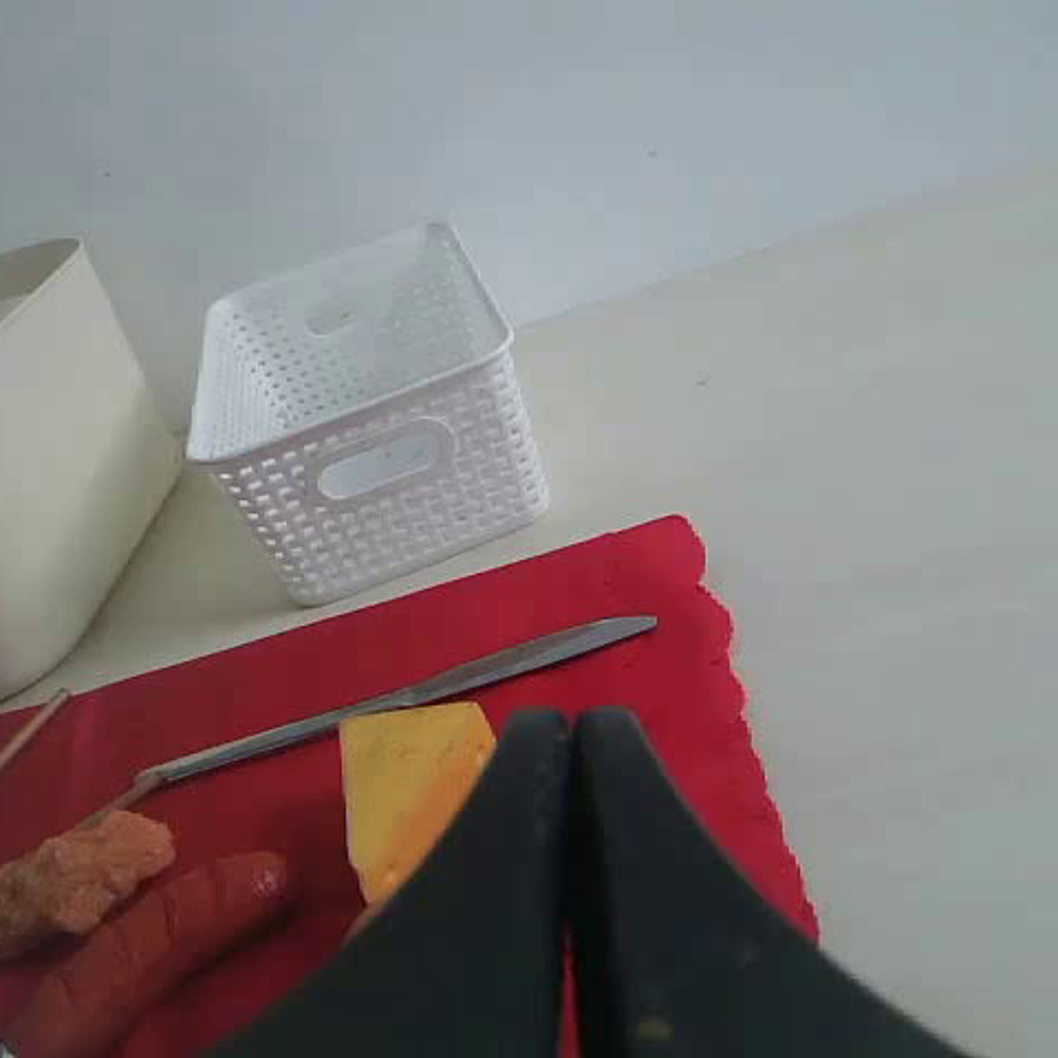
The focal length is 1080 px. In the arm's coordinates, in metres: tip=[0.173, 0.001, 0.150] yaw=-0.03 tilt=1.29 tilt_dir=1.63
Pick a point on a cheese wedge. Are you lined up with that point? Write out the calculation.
Cheese wedge: pixel (411, 776)
Where the gripper would land if it went straight down: below the image
Offset right in the image ≈ -0.097 m
Offset up in the image ≈ 0.139 m
Image right, in the arm's axes = (cos(yaw), sin(yaw)) = (cos(-0.03), sin(-0.03)) = (1.000, -0.030)
Image up, in the arm's axes = (-sin(yaw), cos(yaw)) = (0.030, 1.000)
Move = offset right × image right + offset up × image up = -0.097 × (1.000, -0.030) + 0.139 × (0.030, 1.000) = (-0.093, 0.142) m
New position = tip + move = (0.173, 0.001) + (-0.093, 0.142) = (0.080, 0.143) m
Length of the move = √((-0.093)² + 0.142²) = 0.170 m
Lined up (within 0.02 m)? 0.170 ≥ 0.02, so no
